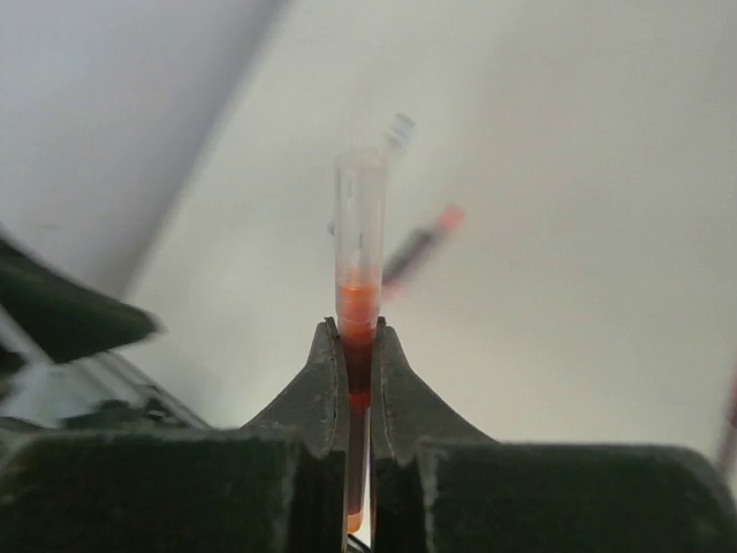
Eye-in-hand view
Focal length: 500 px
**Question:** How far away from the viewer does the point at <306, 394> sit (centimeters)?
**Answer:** Approximately 9.0 cm.

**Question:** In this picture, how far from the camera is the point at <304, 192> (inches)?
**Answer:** 25.0 in, roughly.

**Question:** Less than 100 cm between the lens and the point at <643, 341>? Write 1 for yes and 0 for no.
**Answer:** 1

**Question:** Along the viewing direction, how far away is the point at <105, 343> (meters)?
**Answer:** Roughly 0.250 m from the viewpoint.

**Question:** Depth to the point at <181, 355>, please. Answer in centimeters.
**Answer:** The depth is 63.6 cm.

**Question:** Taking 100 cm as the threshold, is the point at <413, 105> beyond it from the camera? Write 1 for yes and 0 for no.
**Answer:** 0

